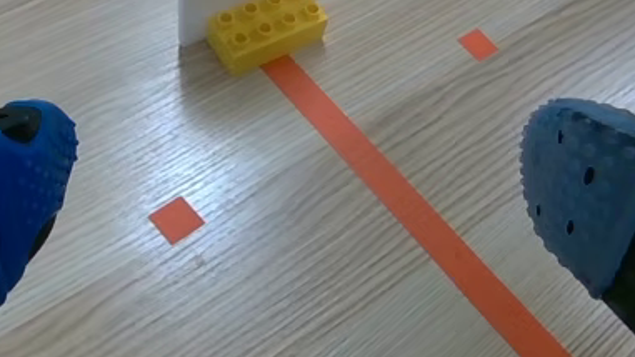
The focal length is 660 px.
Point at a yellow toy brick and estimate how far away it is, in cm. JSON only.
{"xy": [254, 32], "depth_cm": 37.3}
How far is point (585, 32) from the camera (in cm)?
41.9
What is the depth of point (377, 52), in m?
0.396
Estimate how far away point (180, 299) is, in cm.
29.9
